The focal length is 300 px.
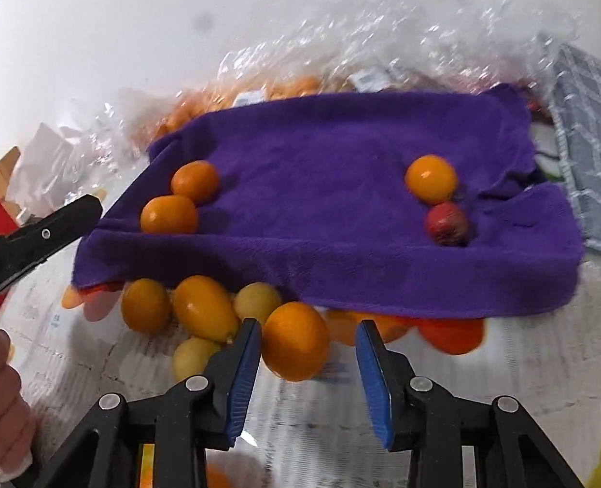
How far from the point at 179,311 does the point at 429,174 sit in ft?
0.541

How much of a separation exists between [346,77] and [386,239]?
0.766 feet

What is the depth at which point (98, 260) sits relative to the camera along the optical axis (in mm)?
203

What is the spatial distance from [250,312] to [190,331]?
0.035 meters

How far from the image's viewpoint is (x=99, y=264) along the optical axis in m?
0.205

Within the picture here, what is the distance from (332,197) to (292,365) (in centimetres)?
13.4

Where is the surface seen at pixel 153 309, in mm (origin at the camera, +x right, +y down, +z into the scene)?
(-86, 37, 155)

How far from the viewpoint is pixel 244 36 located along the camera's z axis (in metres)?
0.348

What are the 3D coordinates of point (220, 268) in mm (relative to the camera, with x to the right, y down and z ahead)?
(-44, 13, 160)

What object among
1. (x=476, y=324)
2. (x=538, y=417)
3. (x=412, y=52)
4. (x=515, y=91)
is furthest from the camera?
(x=412, y=52)

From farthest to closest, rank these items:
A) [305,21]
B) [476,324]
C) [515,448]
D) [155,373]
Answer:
[305,21] → [155,373] → [476,324] → [515,448]

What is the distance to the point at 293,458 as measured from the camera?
10.4 cm

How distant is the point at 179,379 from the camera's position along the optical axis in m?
0.124

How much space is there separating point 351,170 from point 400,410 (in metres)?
0.194

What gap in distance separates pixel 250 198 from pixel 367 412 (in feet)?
0.578

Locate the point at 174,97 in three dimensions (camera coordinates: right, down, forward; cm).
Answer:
(-19.7, -22.7, 39.2)

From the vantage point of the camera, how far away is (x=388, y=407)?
6.3cm

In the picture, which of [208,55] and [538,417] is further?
[208,55]

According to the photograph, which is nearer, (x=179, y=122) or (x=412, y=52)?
(x=412, y=52)

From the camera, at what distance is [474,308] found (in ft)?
0.399

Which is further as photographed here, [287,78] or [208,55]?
[208,55]

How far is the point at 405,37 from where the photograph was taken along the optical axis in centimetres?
27.9

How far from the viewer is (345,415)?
0.114m
